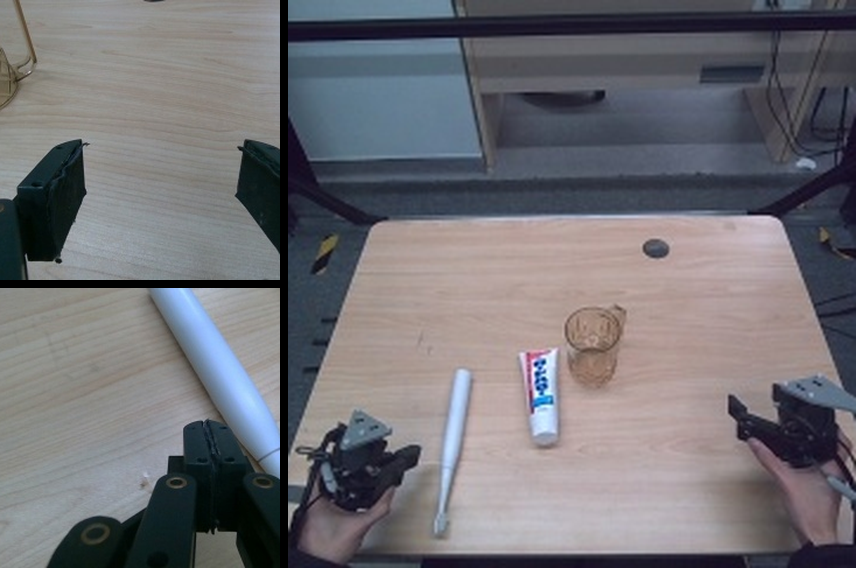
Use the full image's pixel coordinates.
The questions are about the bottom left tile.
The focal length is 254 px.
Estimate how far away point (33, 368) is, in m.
0.157
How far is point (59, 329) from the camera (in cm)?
17.0
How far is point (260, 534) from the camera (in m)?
0.061
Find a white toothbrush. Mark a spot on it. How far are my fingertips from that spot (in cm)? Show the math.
Where the fingertips would meet: at (200, 444), depth ≈ 11.4 cm
White toothbrush: at (223, 364), depth ≈ 14.3 cm
Ahead = object depth − fingertip depth = 14.3 − 11.4 = 2.9 cm
Right of the fingertips ≈ 1.6 cm
Down from the fingertips ≈ -4.3 cm
Total distance = √(ahead² + right² + down²) = √(2.9² + 1.6² + (-4.3)²) = 5.4 cm
